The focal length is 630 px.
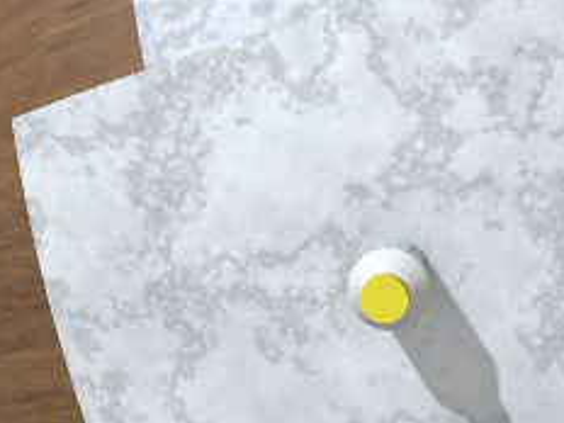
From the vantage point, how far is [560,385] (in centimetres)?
47.1

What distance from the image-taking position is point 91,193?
22.16 inches

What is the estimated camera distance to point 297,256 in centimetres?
51.8

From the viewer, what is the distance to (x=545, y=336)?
1.549 feet

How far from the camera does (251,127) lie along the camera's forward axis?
0.523 m

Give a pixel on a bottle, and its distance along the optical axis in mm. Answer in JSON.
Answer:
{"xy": [390, 285], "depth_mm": 383}
